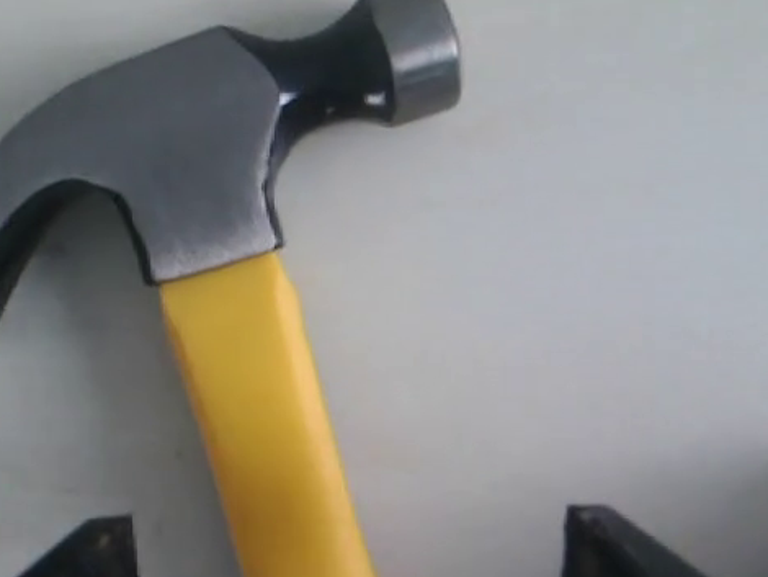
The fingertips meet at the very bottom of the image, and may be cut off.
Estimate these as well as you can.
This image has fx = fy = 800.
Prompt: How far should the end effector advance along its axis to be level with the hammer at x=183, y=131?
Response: Approx. 0.04 m.

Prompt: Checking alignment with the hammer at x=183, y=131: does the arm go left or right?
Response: Left.

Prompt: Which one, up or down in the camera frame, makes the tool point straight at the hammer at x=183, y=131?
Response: Up.

